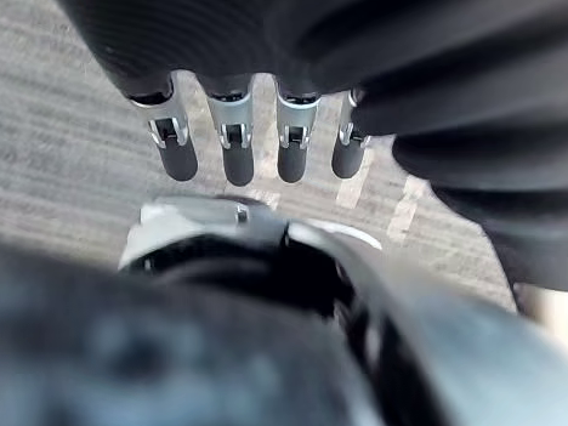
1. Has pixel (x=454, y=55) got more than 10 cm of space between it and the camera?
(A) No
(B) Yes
A
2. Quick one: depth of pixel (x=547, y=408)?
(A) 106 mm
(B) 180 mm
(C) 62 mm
C
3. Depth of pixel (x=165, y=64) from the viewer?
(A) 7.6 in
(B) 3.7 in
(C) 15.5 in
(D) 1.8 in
B
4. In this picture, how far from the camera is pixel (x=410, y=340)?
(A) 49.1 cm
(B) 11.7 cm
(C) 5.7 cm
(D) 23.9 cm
C
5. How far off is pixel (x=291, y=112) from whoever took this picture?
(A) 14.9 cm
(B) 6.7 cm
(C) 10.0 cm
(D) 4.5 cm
A
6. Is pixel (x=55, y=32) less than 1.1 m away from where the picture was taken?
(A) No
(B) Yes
B
